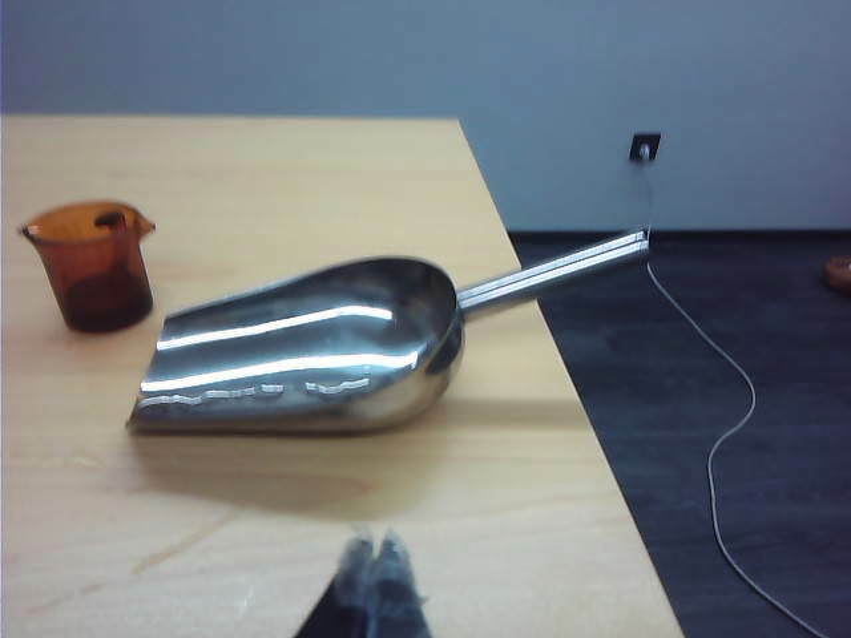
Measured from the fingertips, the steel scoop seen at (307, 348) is 0.23 m away.
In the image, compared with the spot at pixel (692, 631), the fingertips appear higher.
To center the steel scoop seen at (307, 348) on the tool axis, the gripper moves 0.06 m to the left and 0.10 m down.
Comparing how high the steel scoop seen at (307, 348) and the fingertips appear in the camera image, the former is higher.
